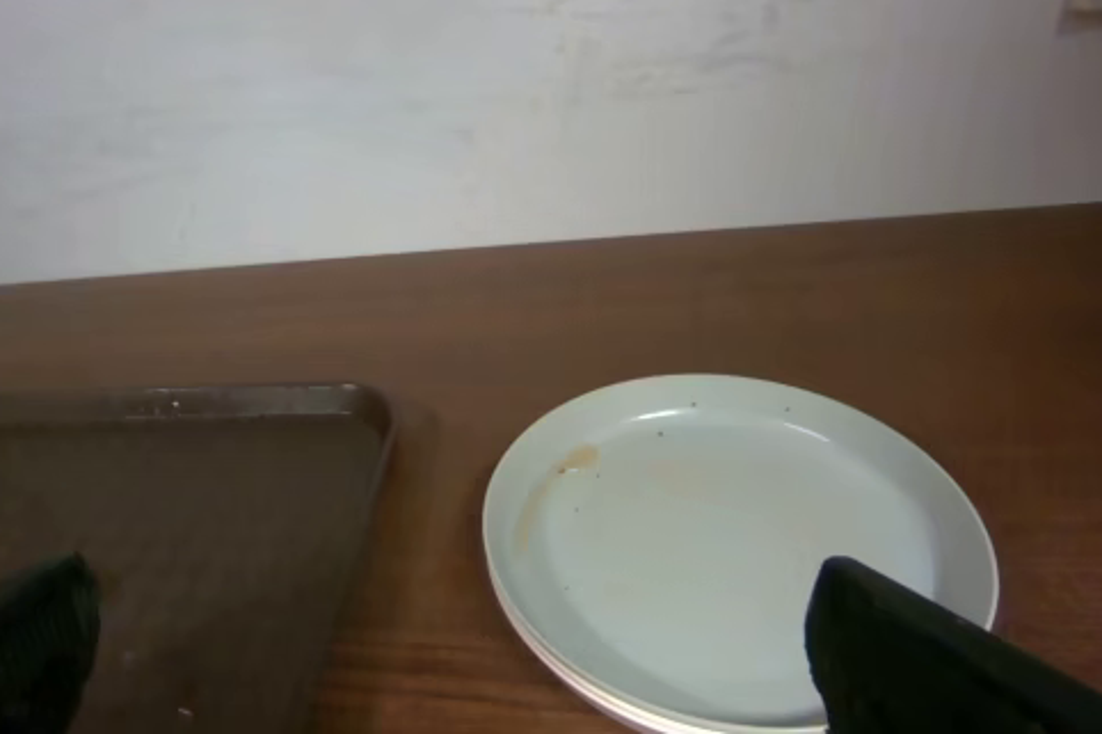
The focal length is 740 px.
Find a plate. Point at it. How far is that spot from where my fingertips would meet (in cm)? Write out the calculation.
Where the fingertips would meet: pixel (446, 592), depth ≈ 9.5 cm
Plate: pixel (680, 492), depth ≈ 33.4 cm
Forward = object depth − fingertip depth = 33.4 − 9.5 = 23.9 cm
Right of the fingertips ≈ 10.5 cm
Down from the fingertips ≈ 4.3 cm
Straight-line distance = √(forward² + right² + down²) = √(23.9² + 10.5² + 4.3²) = 26.5 cm
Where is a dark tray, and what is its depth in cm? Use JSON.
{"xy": [204, 485], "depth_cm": 40.0}
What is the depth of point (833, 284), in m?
0.50
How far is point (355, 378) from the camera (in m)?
0.47
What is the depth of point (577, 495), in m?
0.34
